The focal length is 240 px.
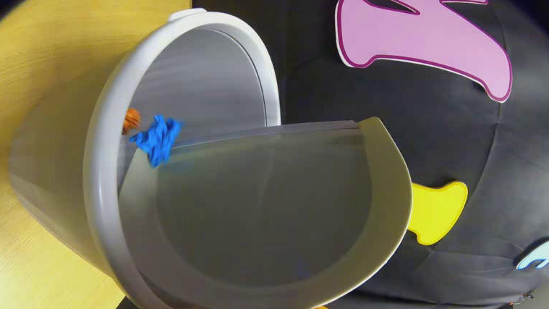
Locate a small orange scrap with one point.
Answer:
(131, 121)

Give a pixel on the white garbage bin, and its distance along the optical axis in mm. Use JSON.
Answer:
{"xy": [104, 169], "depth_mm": 58}

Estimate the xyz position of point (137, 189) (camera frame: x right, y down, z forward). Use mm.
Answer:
(-104, 26, 153)

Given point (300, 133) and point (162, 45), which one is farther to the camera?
point (300, 133)

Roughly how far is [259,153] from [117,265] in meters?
0.139

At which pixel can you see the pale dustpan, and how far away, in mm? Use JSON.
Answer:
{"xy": [270, 218], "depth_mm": 160}

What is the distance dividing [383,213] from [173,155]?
173 mm

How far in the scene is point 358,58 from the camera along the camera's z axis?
0.934 feet

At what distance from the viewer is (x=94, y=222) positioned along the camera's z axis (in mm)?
56

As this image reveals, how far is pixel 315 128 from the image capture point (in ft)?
0.632

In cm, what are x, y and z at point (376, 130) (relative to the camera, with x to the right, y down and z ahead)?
(8.5, -2.6, 18.2)

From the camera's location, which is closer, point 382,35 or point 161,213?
point 161,213

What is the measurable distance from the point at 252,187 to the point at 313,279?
8.9 centimetres

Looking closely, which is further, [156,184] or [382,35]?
[382,35]

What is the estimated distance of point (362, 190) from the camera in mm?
166

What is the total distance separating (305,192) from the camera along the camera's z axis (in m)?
0.168

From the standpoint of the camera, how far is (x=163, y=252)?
0.134 metres

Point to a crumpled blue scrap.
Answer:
(155,139)

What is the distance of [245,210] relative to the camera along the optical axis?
0.536ft

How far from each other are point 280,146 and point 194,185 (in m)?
0.077

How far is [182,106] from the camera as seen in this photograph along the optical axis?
0.669ft
